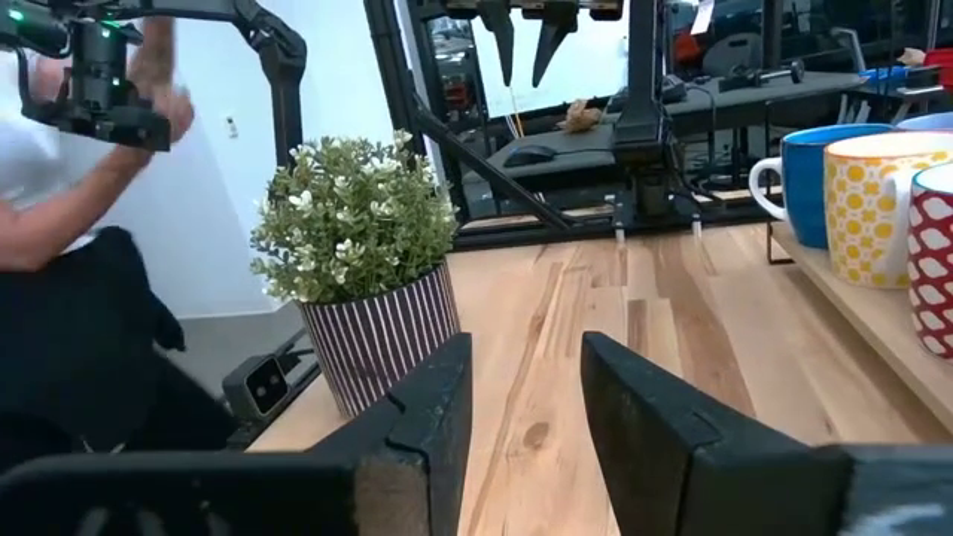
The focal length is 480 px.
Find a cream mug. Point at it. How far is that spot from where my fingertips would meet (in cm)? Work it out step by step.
Where the fingertips would meet: at (533, 351), depth ≈ 10.9 cm
Cream mug: at (874, 163), depth ≈ 33.5 cm
Ahead = object depth - fingertip depth = 33.5 - 10.9 = 22.6 cm
Right of the fingertips ≈ 26.2 cm
Down from the fingertips ≈ -9.3 cm
Distance = √(ahead² + right² + down²) = √(22.6² + 26.2² + (-9.3)²) = 35.8 cm
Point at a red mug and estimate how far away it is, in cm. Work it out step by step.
Pixel: (925, 300)
Opposite edges: (929, 168), (929, 352)
Size in pixels = 352 - 168 = 184 px
Real size ≈ 11.1 cm
Distance from the camera = focal length · real size / size in pixels = 480 · 11.1 / 184 = 29.0 cm
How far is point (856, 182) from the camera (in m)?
0.348
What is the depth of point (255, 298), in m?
2.686
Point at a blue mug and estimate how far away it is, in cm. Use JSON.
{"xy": [798, 166], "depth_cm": 44.5}
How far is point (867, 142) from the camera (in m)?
0.376
